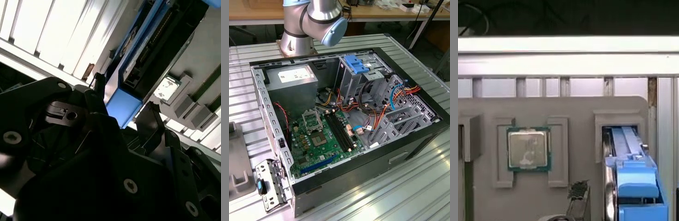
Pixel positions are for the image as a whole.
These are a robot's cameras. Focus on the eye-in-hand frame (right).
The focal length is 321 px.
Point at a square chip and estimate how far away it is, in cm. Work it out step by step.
Pixel: (527, 150)
Opposite edges: (507, 150), (549, 149)
Apparent size = sqrt((549 - 507)^2 + (150 - 149)^2) = 42 px
Actual size: about 3.6 cm
Depth = focal length * actual size / apparent size = 321 * 3.6 / 42 = 27.5 cm
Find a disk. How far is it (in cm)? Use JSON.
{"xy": [638, 215], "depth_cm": 13.2}
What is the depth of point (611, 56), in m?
0.291
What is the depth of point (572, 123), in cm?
28.1
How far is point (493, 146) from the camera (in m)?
0.273
